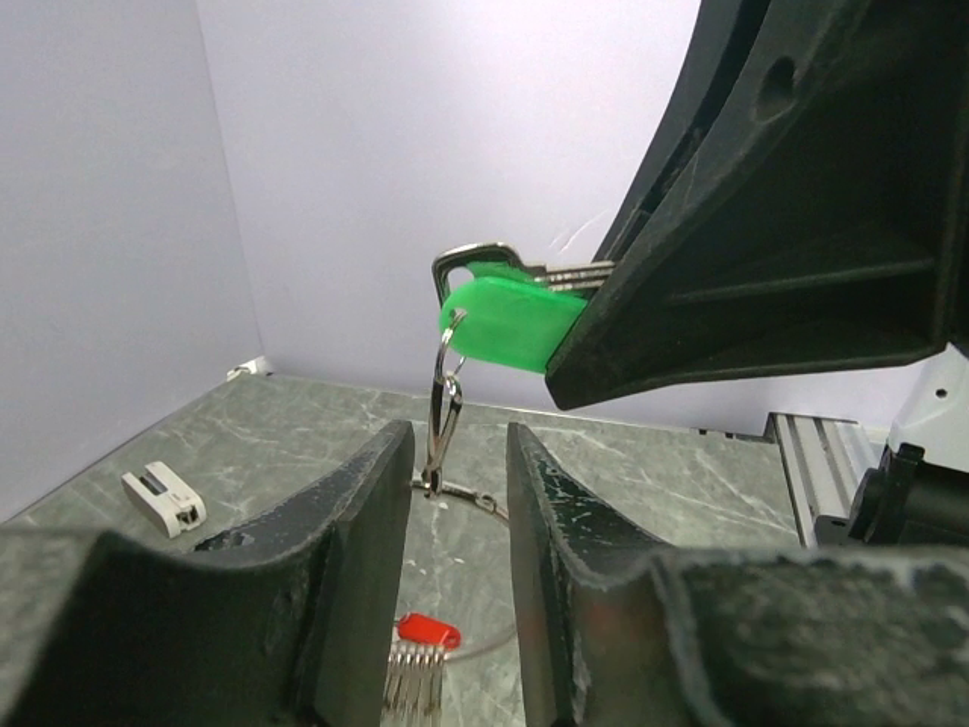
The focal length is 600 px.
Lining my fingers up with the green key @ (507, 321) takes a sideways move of 4 millimetres right.
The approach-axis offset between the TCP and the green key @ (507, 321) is 10 millimetres.
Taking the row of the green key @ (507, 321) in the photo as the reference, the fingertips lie below it.
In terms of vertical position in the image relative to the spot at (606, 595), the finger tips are further up.
